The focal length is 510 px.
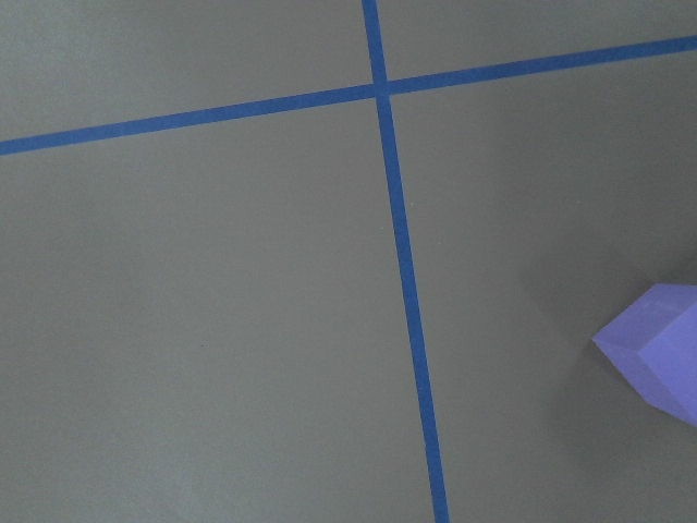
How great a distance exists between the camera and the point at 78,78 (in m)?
0.365

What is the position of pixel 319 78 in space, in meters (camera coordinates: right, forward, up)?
(-0.021, 0.359, 0.131)

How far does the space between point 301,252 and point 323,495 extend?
0.178 meters

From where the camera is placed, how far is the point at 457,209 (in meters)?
0.359

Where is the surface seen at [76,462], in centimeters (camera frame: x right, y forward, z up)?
(-20.2, 37.5, -14.8)

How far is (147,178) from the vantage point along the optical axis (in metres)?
0.366

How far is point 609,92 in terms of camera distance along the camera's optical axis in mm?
353

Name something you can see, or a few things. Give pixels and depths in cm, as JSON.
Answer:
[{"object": "purple block", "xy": [662, 349], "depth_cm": 29.7}]

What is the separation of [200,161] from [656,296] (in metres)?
0.327

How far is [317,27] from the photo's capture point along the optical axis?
0.358m

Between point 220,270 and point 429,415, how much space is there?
184 millimetres

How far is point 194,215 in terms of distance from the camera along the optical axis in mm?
366

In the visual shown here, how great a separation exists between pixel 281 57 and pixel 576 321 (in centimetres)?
28.2

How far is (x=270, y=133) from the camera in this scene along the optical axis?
36.2 centimetres

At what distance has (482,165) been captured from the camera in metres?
0.357
